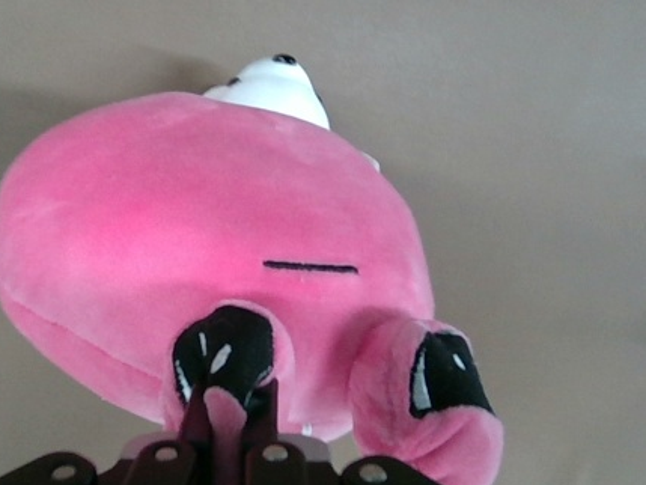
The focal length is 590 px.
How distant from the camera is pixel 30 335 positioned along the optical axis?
0.193m

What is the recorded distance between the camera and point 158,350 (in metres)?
0.183

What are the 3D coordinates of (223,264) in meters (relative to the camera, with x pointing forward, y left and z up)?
(0.190, 0.033, -0.007)

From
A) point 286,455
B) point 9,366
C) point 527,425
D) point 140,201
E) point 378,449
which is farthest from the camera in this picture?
point 527,425

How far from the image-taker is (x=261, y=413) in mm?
140

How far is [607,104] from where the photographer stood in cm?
66.5

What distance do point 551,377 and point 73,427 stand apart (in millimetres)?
568

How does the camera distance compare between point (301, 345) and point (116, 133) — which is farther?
point (116, 133)

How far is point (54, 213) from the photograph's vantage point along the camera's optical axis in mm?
195

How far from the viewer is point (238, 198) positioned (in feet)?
0.670

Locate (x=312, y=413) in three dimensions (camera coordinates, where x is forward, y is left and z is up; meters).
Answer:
(0.186, 0.004, -0.053)

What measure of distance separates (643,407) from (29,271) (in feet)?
2.852

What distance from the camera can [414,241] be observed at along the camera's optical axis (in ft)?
0.726

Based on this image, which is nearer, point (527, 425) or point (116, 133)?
point (116, 133)

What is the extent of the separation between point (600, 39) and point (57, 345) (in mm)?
638

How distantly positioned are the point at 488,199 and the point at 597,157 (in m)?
0.143

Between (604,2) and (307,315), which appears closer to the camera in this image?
(307,315)

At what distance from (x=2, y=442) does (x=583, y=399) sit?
69.2 cm

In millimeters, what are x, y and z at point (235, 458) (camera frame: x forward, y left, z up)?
(133, 20, -49)

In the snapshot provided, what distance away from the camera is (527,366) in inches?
29.35

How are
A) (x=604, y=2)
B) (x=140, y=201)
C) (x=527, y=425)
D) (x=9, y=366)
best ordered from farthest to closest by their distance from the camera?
(x=527, y=425)
(x=604, y=2)
(x=9, y=366)
(x=140, y=201)

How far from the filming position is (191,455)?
118 mm

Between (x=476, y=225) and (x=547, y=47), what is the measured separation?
19.8 centimetres
